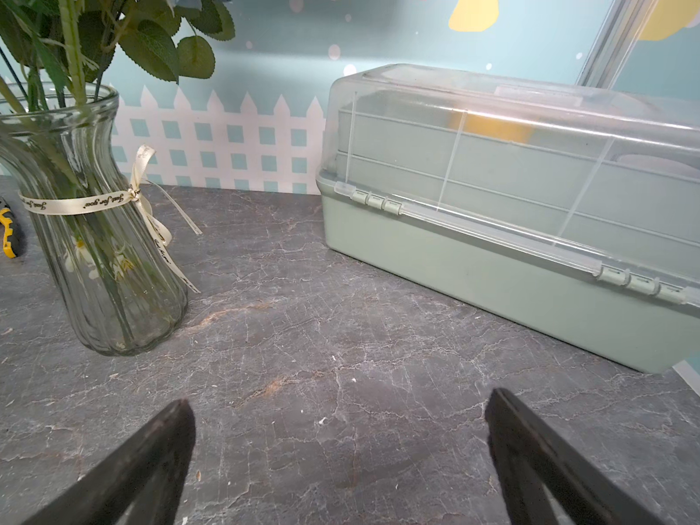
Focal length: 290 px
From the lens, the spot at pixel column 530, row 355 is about 0.33 meters away.
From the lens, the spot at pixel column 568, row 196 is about 0.27 meters away.
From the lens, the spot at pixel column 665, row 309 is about 0.27 meters away.
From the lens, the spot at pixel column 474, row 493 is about 0.23 meters away.
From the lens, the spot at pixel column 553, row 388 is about 0.31 meters away.
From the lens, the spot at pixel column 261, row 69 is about 0.49 meters away.
